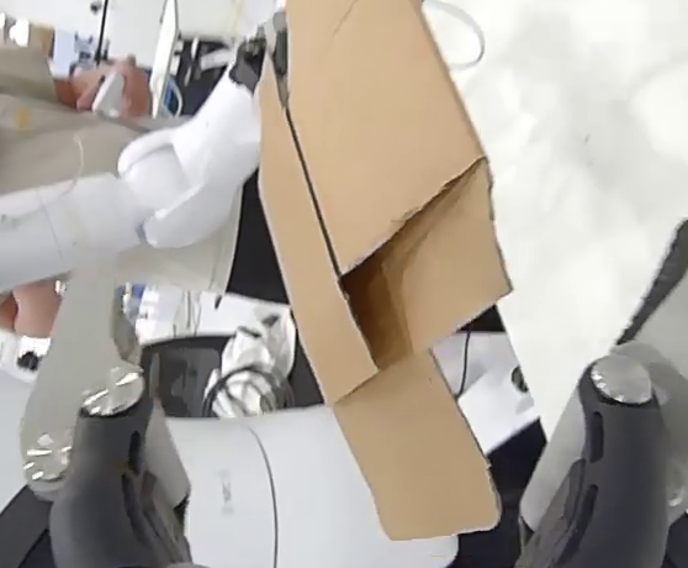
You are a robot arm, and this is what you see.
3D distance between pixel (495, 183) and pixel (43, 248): 0.456 m.
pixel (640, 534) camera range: 0.072 m.
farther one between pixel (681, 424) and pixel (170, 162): Pixel (170, 162).
